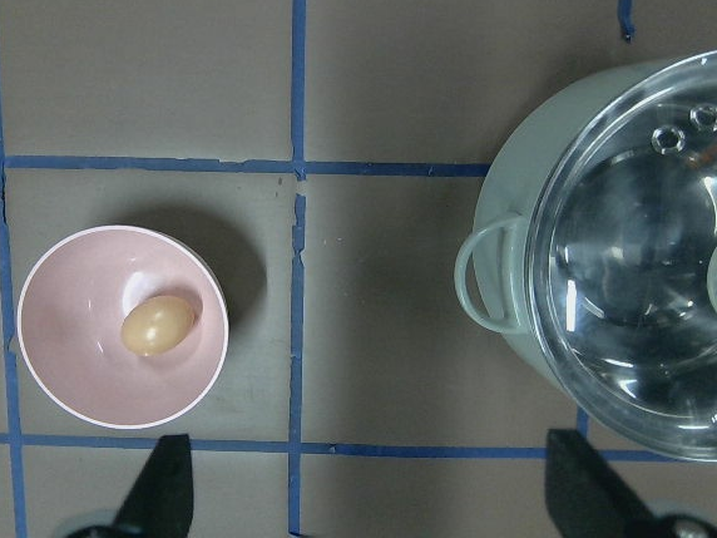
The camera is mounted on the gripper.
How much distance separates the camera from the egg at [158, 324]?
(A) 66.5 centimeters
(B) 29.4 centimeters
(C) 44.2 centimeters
(C)
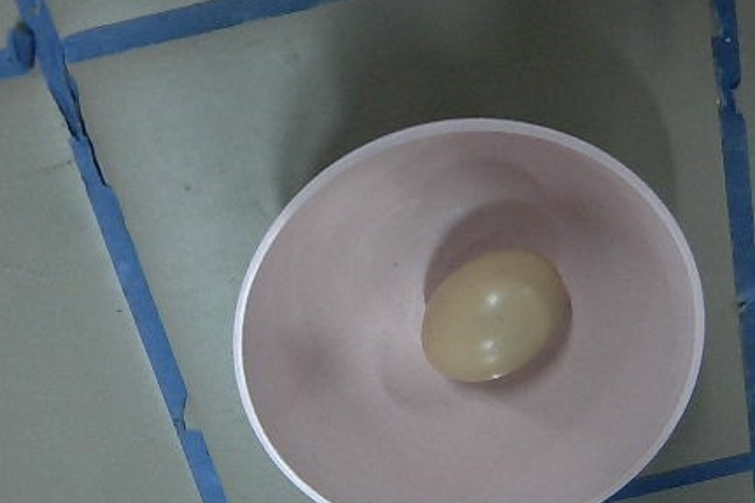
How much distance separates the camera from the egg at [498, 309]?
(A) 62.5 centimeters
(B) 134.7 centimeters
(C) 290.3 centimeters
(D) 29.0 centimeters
(D)
